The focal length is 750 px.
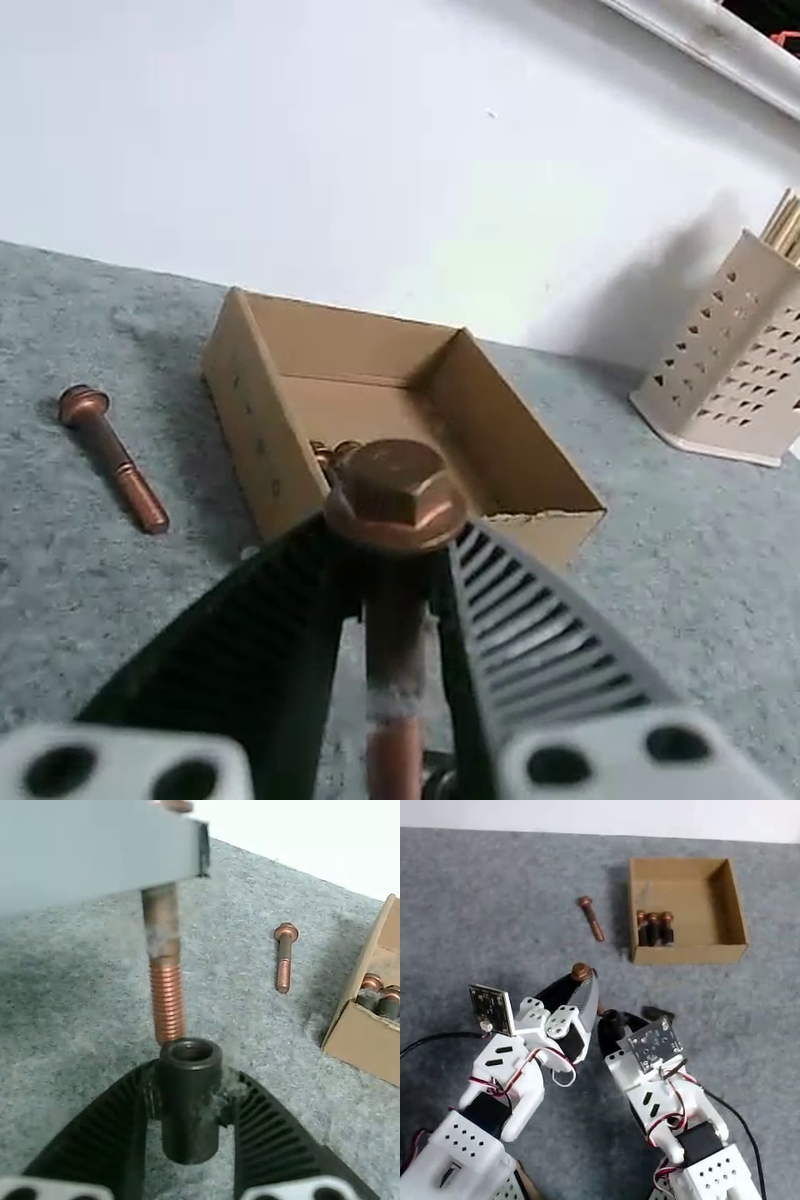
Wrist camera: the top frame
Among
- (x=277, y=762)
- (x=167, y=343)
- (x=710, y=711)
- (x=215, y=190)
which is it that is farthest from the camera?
(x=215, y=190)

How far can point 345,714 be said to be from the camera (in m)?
0.257

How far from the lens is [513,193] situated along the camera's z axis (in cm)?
51.3

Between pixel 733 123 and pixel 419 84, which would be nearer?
pixel 419 84

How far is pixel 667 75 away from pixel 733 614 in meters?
0.346

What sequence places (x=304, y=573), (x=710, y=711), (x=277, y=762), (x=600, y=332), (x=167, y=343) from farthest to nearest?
(x=600, y=332) → (x=167, y=343) → (x=710, y=711) → (x=304, y=573) → (x=277, y=762)

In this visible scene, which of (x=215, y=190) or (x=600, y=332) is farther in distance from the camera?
(x=600, y=332)

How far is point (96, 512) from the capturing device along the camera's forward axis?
0.285 metres

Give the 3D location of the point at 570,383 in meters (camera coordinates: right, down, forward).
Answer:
(0.132, -0.012, 0.576)

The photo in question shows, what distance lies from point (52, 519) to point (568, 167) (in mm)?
397

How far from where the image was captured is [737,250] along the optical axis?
1.799 ft

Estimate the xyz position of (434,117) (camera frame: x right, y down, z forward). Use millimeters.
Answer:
(21, -172, 458)

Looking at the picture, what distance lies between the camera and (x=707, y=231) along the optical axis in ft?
1.967

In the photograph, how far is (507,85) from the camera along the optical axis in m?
0.463

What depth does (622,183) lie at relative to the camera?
54.0cm

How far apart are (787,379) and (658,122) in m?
0.211

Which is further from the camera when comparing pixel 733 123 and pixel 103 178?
pixel 733 123

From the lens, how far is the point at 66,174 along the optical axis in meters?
0.403

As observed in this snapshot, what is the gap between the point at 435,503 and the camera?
114mm

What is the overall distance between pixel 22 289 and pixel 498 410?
25.2cm

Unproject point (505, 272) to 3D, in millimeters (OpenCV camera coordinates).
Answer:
(78, -94, 552)

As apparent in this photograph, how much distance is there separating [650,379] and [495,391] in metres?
0.233

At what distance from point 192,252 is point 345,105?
0.410ft
